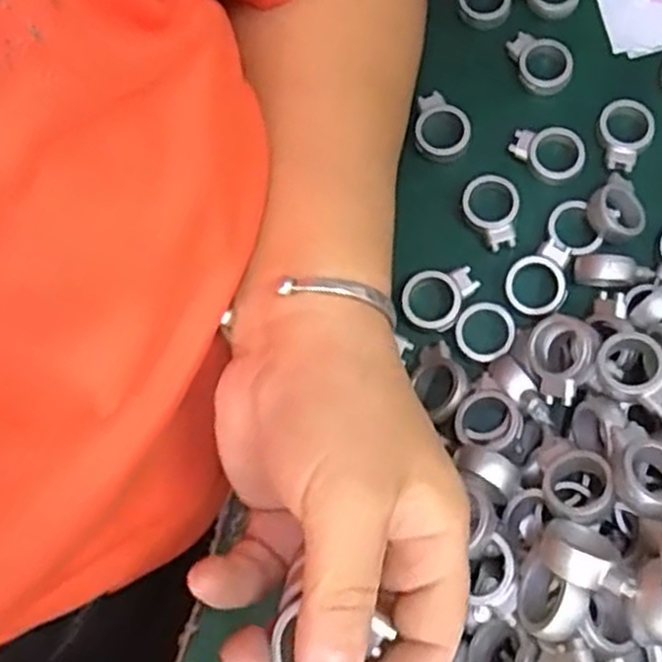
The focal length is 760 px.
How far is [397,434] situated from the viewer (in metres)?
0.218

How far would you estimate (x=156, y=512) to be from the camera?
33.4 cm

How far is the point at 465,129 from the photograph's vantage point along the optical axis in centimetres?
34.1

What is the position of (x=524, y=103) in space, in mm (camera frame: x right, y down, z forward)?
(93, -109, 344)

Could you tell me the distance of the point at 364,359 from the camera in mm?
225

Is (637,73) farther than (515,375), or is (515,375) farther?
(637,73)

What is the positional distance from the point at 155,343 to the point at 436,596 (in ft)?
0.373

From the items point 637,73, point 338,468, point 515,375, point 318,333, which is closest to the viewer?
point 338,468

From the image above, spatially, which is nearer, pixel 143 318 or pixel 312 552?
pixel 312 552

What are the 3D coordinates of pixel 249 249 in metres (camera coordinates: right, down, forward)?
(-0.024, -0.027, 0.253)

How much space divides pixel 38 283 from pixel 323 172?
0.094 m

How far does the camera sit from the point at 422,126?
0.345m

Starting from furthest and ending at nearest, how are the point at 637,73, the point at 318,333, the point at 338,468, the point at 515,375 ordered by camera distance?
1. the point at 637,73
2. the point at 515,375
3. the point at 318,333
4. the point at 338,468

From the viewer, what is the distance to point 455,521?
0.232 meters

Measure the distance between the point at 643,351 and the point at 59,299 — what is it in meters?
0.199

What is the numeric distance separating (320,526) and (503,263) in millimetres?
164

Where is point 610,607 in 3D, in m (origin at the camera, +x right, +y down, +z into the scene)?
(0.096, 0.093, 0.253)

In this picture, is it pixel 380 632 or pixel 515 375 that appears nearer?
pixel 380 632

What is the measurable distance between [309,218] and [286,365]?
0.173 feet

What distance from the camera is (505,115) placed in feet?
1.112

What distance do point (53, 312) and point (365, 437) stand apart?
89 mm

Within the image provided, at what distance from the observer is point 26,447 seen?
0.778 feet

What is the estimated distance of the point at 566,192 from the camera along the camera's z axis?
12.95 inches
